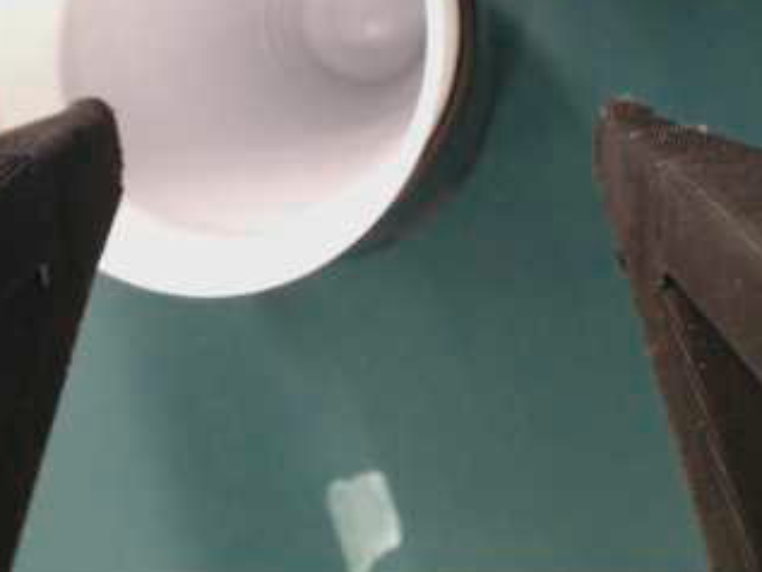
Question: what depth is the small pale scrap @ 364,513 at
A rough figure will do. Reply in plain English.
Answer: The distance between the lens and the small pale scrap @ 364,513 is 31 cm.

